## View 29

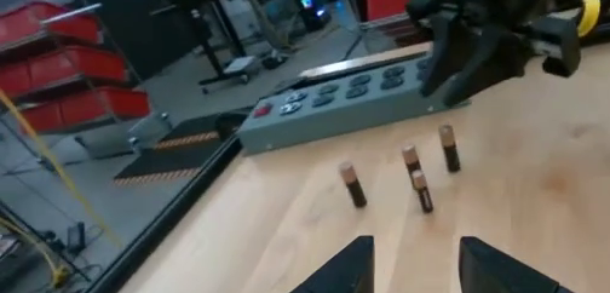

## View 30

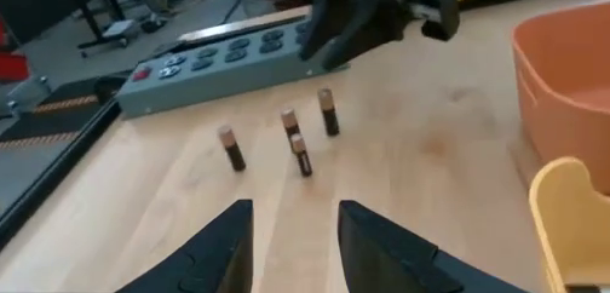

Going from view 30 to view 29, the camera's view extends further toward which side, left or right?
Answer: Left
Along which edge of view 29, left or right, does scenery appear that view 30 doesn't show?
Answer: Left
